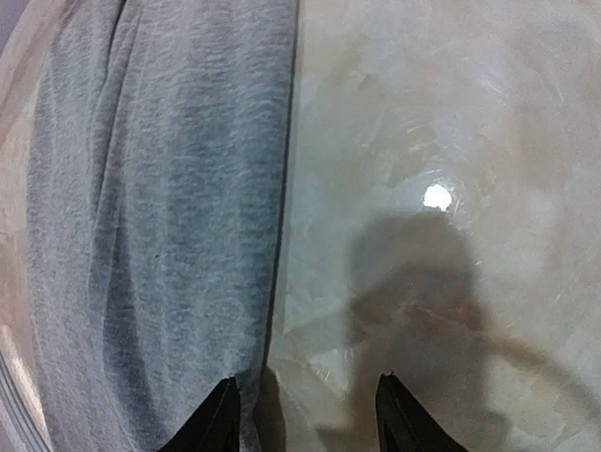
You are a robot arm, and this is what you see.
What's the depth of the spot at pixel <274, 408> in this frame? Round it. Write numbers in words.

Eleven centimetres.

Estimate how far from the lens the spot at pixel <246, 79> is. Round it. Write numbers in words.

Eleven centimetres.

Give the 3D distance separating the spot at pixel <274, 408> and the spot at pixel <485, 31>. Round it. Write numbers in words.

Fifteen centimetres.

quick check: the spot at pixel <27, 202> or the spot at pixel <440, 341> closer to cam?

The spot at pixel <440, 341>.

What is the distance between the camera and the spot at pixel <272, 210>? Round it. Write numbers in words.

Eleven centimetres.

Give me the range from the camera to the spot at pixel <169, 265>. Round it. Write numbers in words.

Twelve centimetres.

